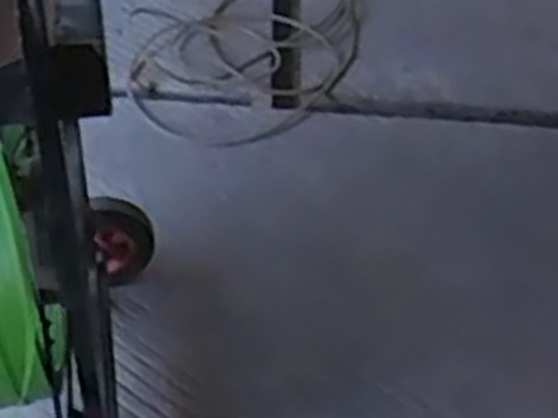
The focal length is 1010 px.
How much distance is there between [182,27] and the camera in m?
2.762

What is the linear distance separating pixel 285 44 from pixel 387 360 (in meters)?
1.094

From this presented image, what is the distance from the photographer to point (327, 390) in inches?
72.08

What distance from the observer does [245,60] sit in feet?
8.515

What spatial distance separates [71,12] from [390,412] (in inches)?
40.55

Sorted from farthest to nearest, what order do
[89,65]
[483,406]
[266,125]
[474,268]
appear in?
[266,125], [474,268], [483,406], [89,65]

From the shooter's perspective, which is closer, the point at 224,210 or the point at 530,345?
the point at 530,345

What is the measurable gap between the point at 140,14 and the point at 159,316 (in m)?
1.097

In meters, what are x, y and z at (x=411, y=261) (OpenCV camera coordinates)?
(0.272, 0.107, 2.082)

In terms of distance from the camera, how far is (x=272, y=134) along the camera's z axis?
2.409 m

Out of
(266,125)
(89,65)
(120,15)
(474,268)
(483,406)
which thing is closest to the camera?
(89,65)

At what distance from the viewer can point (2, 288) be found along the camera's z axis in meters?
1.246

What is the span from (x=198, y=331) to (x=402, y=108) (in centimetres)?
96.3

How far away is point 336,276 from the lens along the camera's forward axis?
2.100m

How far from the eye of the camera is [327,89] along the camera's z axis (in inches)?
101.63

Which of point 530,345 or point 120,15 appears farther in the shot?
point 120,15

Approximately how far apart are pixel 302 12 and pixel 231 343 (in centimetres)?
133.9

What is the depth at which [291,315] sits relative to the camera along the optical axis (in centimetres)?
196.0

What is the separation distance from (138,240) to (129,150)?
0.419 m

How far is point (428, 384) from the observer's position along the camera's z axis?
6.117 ft

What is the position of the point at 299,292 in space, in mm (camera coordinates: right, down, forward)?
(40, 166, 2021)

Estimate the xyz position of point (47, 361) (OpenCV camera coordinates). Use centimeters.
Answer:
(-30.5, 20.1, 133.9)

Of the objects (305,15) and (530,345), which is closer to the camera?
(530,345)
